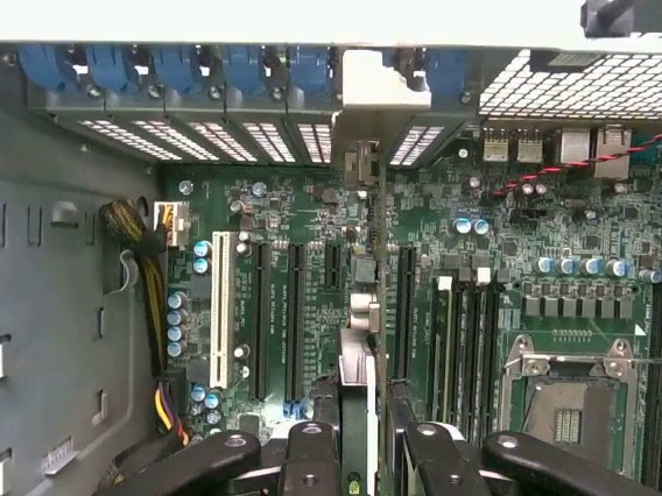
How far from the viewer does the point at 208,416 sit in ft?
0.853

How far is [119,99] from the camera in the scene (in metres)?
0.151

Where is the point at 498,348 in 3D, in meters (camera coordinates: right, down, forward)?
(0.094, 0.057, 0.256)

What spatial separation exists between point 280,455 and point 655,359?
0.794 feet

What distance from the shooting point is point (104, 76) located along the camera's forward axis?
0.141m

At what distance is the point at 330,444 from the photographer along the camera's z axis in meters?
0.100

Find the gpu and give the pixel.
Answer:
(360, 324)

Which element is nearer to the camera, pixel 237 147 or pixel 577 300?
pixel 237 147

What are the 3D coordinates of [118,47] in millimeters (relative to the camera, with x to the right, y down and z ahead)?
(-63, -59, 136)

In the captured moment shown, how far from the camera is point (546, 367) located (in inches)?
9.97

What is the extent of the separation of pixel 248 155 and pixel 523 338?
0.589 ft

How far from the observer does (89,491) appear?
0.645 ft

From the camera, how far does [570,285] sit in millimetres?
254

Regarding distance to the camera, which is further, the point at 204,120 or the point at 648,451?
the point at 648,451

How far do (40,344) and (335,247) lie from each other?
14.1 centimetres

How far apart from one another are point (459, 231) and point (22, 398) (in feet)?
0.686

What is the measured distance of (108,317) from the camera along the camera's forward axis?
0.213 meters

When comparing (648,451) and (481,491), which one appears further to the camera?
(648,451)
